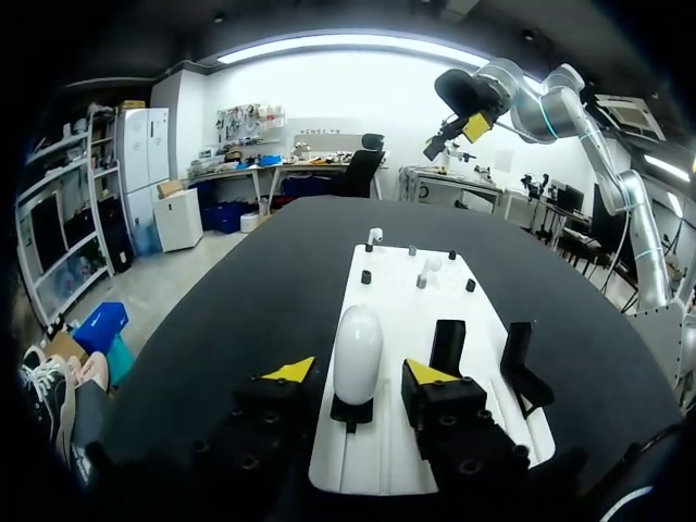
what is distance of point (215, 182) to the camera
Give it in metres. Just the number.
2.648

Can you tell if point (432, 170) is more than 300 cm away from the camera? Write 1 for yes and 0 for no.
0

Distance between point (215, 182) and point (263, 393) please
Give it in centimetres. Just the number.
361.3

